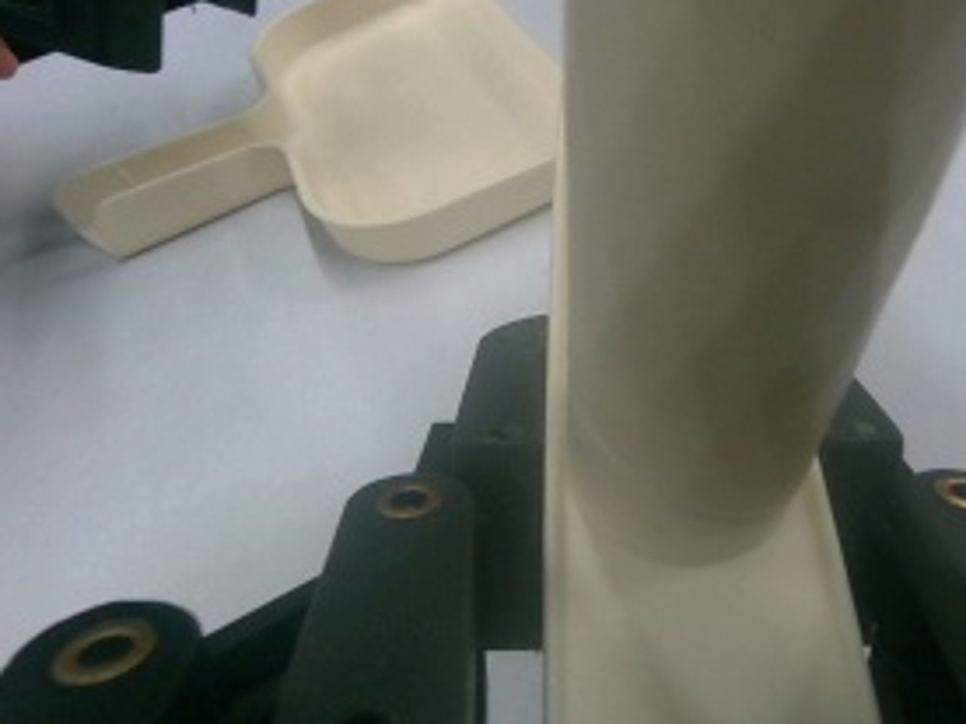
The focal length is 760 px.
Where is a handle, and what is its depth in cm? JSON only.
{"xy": [176, 187], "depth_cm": 25.5}
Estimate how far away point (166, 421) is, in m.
0.212
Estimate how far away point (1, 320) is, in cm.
25.5
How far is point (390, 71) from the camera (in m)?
0.312
